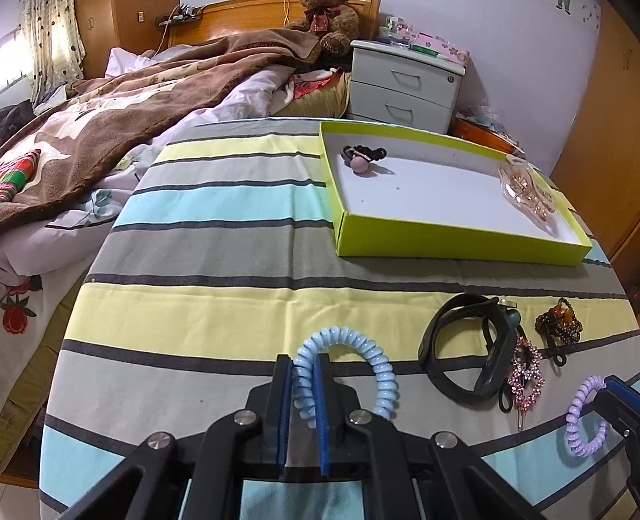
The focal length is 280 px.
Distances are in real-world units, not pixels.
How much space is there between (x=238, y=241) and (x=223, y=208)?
41 mm

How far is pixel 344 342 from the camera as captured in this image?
0.446ft

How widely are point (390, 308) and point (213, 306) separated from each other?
0.332ft

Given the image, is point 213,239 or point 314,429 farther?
point 213,239

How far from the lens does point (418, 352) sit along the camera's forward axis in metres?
0.14

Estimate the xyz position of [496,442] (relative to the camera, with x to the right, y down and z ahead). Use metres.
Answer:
(0.100, 0.095, 0.105)

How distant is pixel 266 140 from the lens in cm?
28.4

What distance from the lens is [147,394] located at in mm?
110

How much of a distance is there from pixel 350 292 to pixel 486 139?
1227 mm

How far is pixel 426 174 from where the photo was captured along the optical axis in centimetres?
26.1

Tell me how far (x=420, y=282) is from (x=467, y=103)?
1363 millimetres

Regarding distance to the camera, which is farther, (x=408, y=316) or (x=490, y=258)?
(x=490, y=258)

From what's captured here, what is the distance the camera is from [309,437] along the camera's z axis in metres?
0.11

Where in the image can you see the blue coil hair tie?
[342, 373]

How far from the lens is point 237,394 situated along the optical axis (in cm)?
11.7

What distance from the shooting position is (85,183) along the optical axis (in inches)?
12.40

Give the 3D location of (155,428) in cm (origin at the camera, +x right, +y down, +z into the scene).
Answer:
(-7.8, 7.9, 9.9)

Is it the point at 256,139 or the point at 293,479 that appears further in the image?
the point at 256,139
